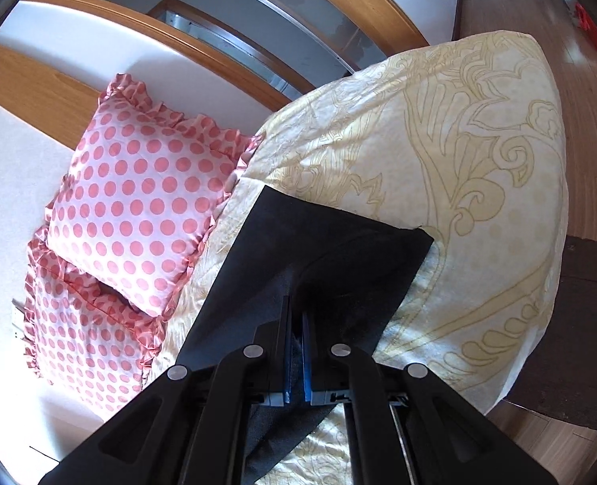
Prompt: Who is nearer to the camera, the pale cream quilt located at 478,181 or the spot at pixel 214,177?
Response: The pale cream quilt located at 478,181.

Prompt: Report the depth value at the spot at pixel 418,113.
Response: About 14.7 centimetres.

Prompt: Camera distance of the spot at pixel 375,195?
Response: About 15.1 centimetres.

